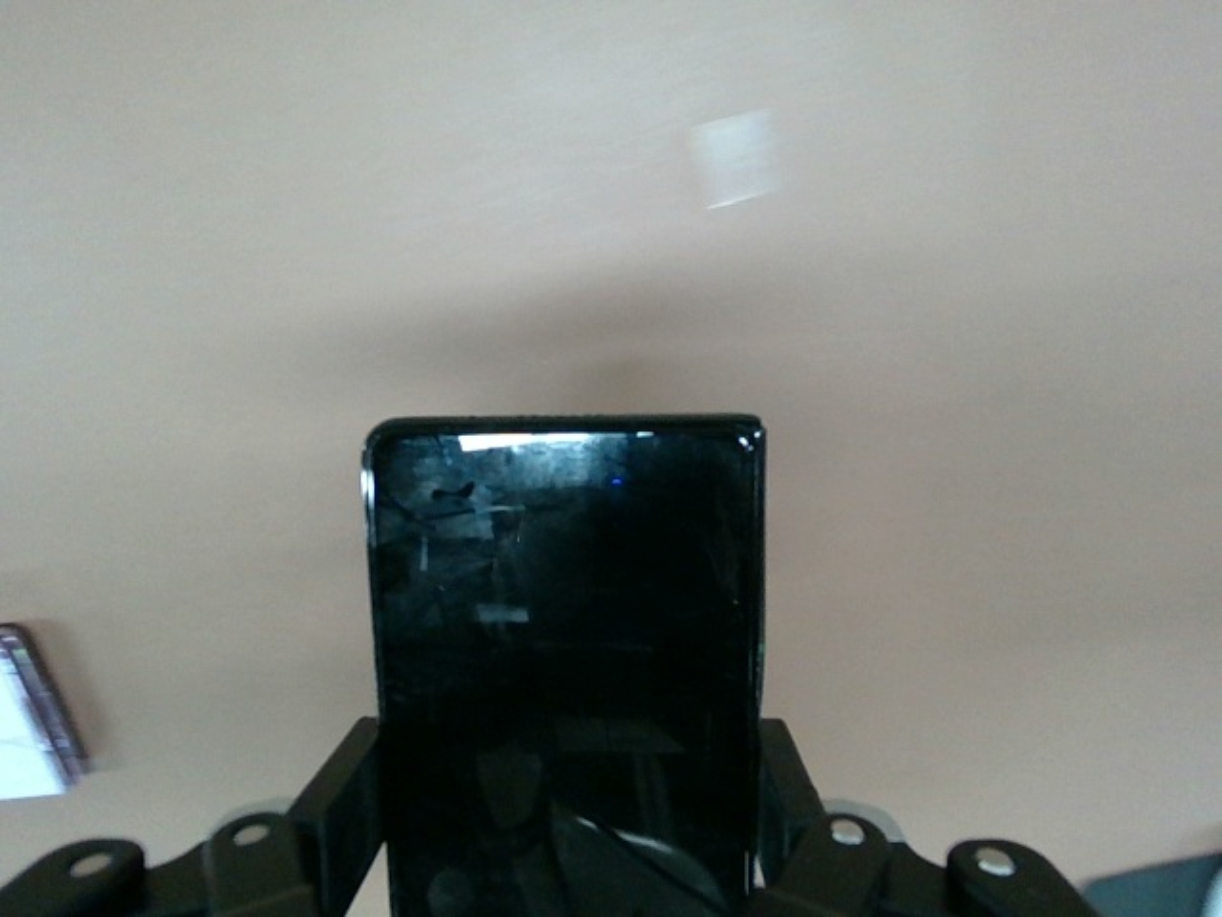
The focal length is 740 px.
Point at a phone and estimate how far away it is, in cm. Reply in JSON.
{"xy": [566, 564], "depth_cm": 12.7}
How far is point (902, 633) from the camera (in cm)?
34.4
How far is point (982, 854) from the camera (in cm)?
10.2
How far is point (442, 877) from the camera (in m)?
0.13
